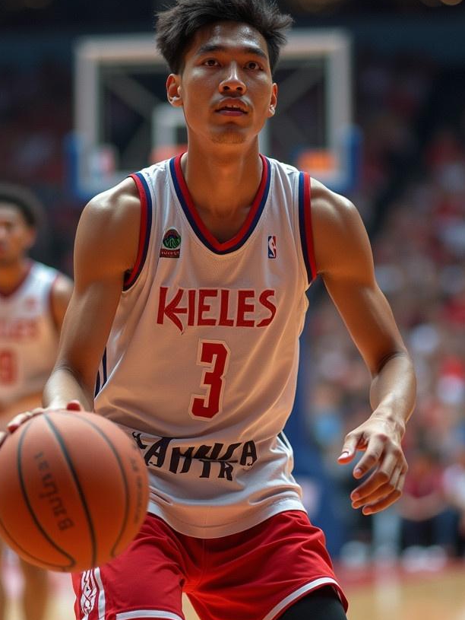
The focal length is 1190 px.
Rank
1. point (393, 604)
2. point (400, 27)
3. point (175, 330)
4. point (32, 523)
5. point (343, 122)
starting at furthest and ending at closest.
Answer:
point (400, 27) > point (343, 122) > point (393, 604) > point (175, 330) > point (32, 523)

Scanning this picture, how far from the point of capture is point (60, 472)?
264cm

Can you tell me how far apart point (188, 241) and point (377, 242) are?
12.9 m

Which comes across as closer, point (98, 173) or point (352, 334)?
point (352, 334)

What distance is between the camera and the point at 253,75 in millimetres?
3124

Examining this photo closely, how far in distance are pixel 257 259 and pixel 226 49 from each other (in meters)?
0.55

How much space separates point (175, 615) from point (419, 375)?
10.4 m

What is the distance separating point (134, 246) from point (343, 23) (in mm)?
16364

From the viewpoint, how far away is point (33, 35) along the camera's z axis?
64.3 ft

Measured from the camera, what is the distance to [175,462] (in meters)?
3.11

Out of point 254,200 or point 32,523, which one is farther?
point 254,200

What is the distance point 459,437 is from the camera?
1170 cm

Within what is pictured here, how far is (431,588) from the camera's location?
30.0 feet

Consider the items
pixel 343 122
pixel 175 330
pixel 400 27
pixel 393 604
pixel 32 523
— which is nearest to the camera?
pixel 32 523

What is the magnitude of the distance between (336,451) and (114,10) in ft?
33.4

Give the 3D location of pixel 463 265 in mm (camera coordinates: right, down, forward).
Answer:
(2863, -557, 14834)

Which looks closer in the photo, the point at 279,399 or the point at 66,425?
the point at 66,425

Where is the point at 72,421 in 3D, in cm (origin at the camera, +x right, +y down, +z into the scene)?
(-36, 25, 271)

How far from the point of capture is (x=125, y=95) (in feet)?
33.3

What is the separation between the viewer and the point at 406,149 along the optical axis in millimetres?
17324

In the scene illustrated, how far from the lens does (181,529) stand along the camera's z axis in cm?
307

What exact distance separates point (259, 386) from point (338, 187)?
671 centimetres

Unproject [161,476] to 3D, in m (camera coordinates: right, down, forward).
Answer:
(-0.19, 0.43, 3.12)
